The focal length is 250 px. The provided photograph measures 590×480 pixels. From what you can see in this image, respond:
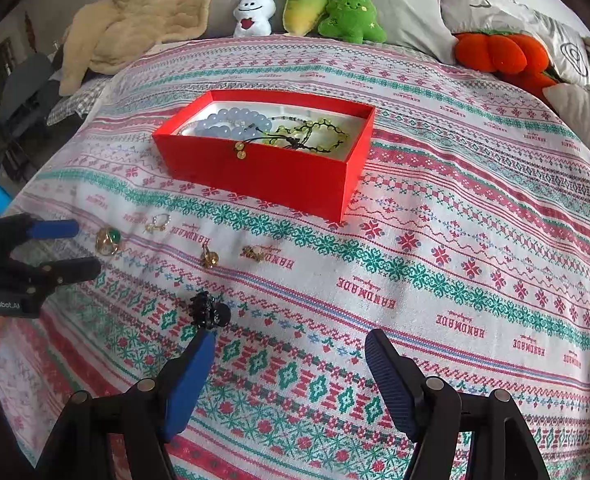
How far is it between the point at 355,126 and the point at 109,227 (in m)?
0.25

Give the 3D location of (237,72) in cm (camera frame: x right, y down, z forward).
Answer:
(-10.2, -30.7, 38.2)

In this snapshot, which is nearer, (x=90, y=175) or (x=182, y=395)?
(x=182, y=395)

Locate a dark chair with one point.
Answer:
(21, 97)

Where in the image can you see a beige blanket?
(137, 22)

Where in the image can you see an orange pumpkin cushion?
[499,53]

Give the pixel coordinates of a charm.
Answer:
(158, 222)

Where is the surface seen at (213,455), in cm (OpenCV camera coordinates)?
(-4.4, 11.4, 9.5)

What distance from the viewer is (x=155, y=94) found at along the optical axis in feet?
1.13

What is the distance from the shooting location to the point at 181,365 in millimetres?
78

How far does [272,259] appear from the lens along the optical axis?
172 millimetres

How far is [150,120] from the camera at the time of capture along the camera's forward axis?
0.30 meters

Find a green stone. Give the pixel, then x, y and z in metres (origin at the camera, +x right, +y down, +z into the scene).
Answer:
[115,236], at (-0.165, -0.008, 0.194)

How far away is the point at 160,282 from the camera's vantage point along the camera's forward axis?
0.556ft

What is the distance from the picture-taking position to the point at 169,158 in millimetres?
214

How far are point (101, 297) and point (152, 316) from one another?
0.199 feet

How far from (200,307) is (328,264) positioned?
8.7 cm

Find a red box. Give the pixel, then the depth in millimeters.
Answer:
(272, 175), 181 millimeters

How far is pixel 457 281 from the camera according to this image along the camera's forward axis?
6.19 inches

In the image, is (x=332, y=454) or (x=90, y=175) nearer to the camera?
(x=332, y=454)

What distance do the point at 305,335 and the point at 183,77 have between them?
52.4cm

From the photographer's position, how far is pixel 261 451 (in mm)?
96

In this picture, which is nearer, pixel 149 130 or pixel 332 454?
pixel 332 454
